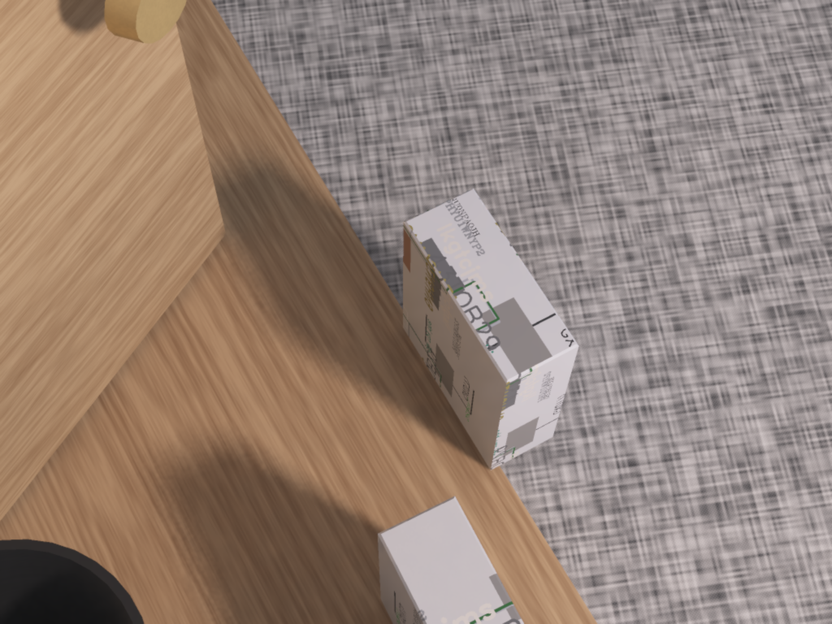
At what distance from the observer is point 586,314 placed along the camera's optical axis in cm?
56.3

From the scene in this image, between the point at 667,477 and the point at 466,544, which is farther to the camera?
the point at 667,477

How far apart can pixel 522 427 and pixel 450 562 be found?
0.089 m

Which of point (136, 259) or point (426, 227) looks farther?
point (136, 259)

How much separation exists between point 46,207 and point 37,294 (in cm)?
3.7

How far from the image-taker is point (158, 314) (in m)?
0.551

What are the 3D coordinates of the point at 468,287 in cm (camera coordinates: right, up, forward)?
(1.8, 0.8, 46.6)

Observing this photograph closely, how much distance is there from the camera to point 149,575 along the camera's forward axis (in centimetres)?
51.1

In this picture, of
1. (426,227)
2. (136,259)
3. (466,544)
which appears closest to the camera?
(466,544)

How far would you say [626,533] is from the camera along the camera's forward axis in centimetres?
52.3

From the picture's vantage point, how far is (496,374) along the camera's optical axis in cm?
45.8

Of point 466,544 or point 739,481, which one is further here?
point 739,481

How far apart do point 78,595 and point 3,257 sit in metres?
0.108

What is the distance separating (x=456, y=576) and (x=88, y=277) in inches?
6.60

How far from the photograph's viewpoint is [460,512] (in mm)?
434

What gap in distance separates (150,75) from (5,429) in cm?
13.7

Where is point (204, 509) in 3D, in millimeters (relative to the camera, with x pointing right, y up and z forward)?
(-81, -75, 523)

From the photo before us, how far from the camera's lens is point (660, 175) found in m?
0.592

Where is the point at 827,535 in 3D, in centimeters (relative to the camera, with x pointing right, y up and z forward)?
(15.7, -8.6, 52.3)

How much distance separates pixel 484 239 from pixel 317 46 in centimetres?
18.7

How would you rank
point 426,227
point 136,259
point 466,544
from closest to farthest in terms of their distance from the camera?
1. point 466,544
2. point 426,227
3. point 136,259

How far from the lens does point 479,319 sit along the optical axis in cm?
46.1

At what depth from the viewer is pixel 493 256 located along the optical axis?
0.471m
